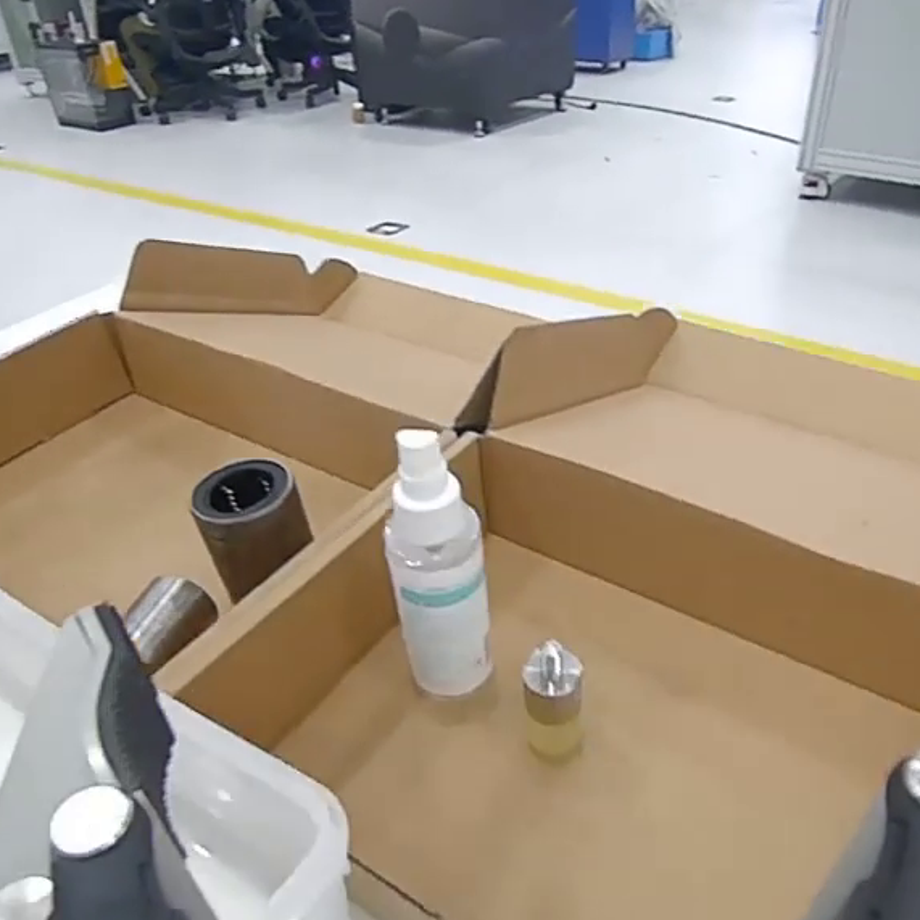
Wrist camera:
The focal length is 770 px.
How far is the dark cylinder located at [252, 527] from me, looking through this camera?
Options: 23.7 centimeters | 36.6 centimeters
36.6 centimeters
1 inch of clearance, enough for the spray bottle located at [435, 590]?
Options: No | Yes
No
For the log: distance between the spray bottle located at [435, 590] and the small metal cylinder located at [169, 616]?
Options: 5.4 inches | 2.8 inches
5.4 inches
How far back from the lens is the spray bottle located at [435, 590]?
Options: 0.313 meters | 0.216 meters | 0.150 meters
0.313 meters
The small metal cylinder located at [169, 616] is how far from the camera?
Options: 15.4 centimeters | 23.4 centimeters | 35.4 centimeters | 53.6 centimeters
35.4 centimeters
